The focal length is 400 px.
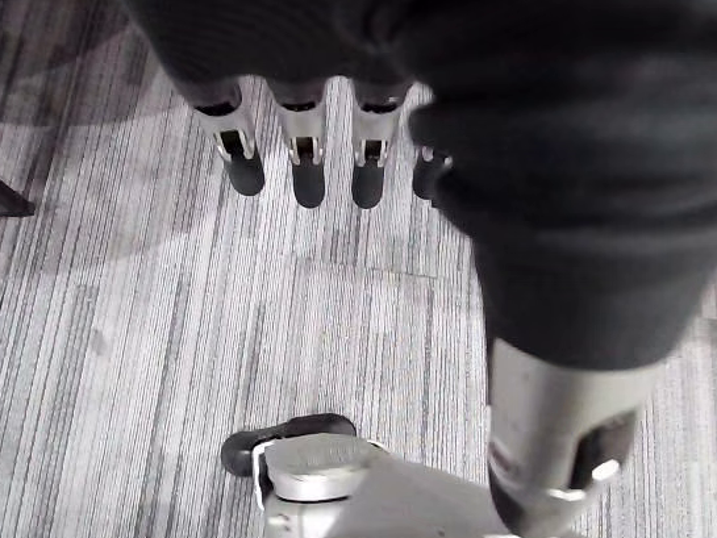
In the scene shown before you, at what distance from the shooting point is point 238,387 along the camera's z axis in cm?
52.4

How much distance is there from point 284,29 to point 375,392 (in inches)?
20.86

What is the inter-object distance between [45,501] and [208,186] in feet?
1.472

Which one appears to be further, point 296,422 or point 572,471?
point 296,422

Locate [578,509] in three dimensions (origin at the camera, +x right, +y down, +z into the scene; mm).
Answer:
(46, 50, 81)

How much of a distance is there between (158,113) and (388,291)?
420mm

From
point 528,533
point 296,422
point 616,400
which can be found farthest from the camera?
point 296,422

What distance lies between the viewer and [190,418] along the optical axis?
504mm

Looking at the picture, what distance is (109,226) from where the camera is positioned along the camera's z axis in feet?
1.761

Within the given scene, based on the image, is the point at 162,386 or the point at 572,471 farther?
the point at 162,386

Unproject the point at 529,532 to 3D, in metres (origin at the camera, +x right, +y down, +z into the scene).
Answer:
(0.040, 0.062, 0.090)

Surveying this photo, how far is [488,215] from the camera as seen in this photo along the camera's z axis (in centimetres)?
6.2

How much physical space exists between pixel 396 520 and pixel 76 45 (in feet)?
2.376

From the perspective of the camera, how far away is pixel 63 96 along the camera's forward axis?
1.823 ft

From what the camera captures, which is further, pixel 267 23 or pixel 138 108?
pixel 138 108

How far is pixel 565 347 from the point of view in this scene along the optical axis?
6.2 centimetres

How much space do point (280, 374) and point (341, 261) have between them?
0.185m

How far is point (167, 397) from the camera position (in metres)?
0.505

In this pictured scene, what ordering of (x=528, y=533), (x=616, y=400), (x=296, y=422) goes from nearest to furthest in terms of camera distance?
(x=616, y=400), (x=528, y=533), (x=296, y=422)

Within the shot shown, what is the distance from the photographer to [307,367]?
546 mm

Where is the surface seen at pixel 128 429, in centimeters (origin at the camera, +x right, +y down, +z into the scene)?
(-29.3, 20.4, 48.9)

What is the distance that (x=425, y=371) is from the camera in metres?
0.584

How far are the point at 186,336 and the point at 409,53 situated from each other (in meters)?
0.536
